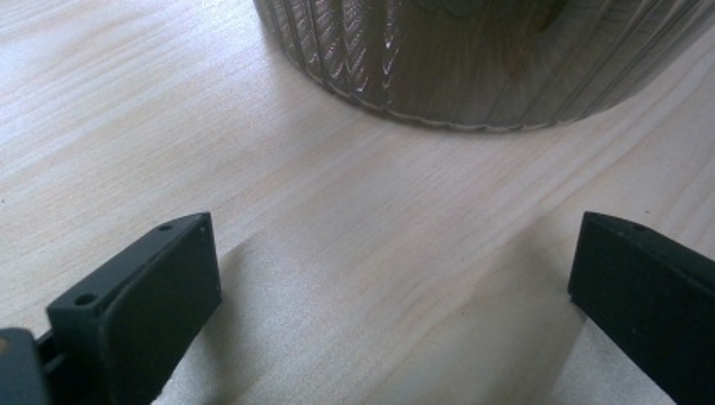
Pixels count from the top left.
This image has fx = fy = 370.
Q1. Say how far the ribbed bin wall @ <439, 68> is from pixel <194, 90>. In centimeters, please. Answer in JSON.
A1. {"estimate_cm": 8.5}

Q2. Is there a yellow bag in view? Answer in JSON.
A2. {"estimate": false}

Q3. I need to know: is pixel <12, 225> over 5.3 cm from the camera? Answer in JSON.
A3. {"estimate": true}

